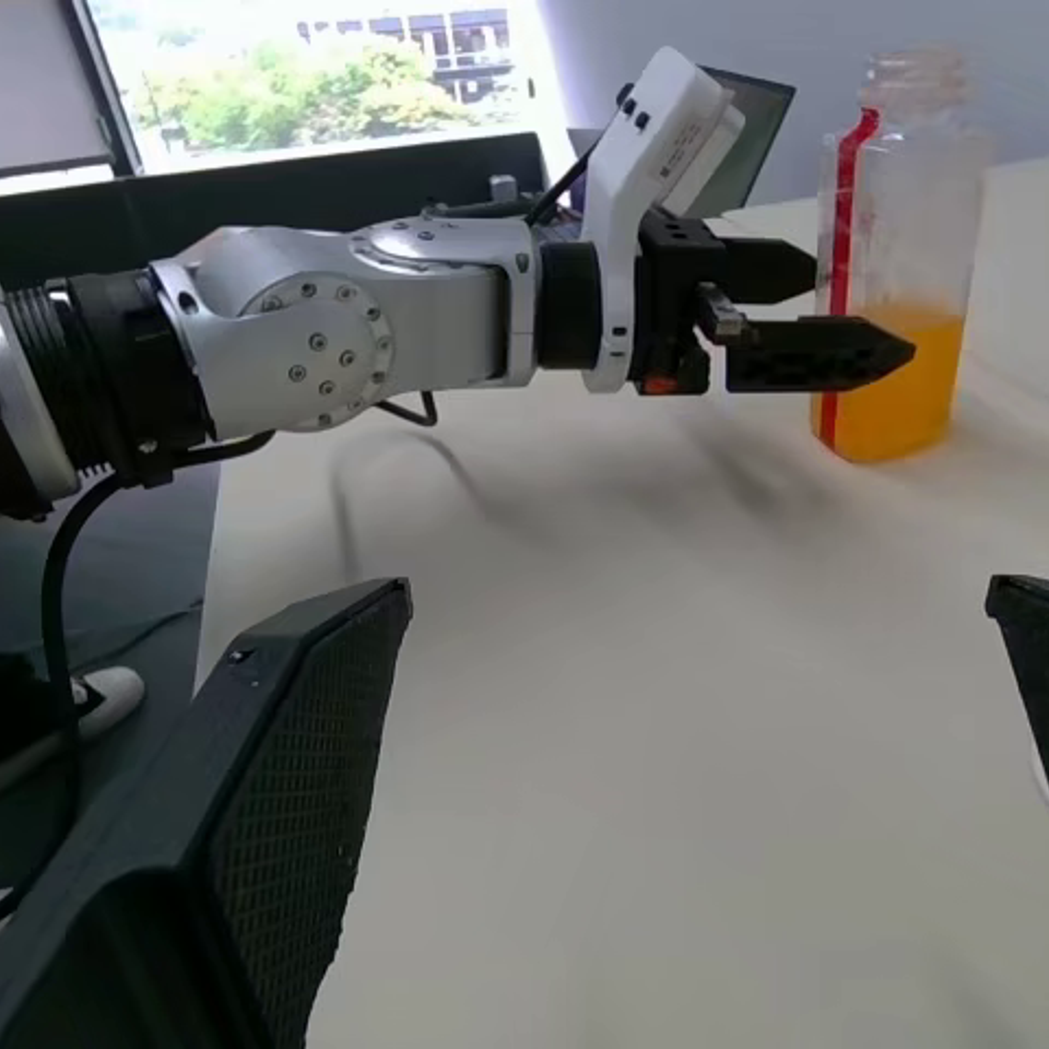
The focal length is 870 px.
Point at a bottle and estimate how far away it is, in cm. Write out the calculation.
Position in the image: (903, 175)
Edges: (880, 459), (915, 52)
Span in pixels = sqrt((915 - 880)**2 + (459 - 52)**2) = 409 px
True span ~ 16.4 cm
Distance from the camera = focal length * true span / span in pixels = 870 * 16.4 / 409 = 34.9 cm
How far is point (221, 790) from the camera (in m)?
0.06
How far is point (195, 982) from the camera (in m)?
0.06
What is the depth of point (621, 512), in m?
0.38
